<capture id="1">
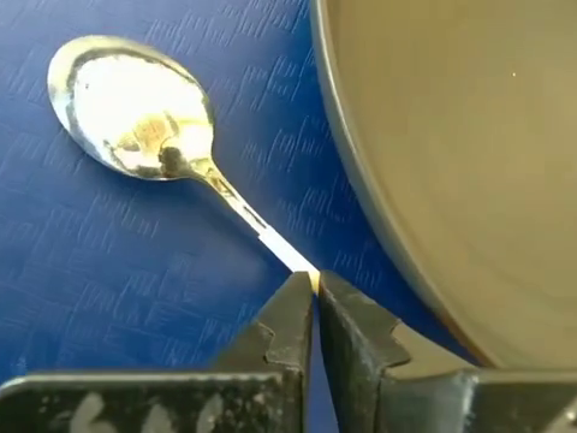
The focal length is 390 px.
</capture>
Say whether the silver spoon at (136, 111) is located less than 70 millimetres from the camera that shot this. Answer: No
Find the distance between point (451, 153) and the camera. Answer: Approx. 151 millimetres
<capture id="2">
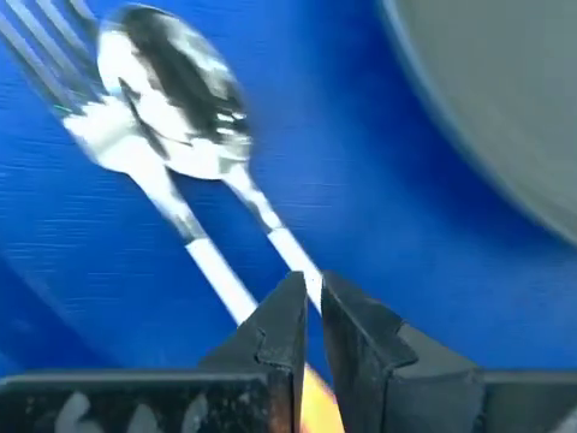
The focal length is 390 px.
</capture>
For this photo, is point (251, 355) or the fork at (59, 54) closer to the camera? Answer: Point (251, 355)
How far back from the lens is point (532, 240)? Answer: Approx. 169 millimetres
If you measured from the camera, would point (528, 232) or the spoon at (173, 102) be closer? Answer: The spoon at (173, 102)
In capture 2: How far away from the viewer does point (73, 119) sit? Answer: Approx. 115 millimetres
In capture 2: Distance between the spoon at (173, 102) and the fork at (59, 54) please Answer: Approx. 36 millimetres
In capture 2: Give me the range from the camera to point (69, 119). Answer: Approx. 115 millimetres
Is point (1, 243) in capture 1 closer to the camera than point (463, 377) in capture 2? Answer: No
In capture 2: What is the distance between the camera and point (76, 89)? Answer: Approx. 115 millimetres
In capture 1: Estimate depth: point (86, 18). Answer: Approx. 123 millimetres
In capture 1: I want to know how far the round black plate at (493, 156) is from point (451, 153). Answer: Approx. 21 millimetres
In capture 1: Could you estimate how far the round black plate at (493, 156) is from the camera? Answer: Approx. 158 millimetres
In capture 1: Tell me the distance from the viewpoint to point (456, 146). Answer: Approx. 152 millimetres
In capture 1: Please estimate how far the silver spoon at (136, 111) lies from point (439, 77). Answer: Approx. 114 millimetres
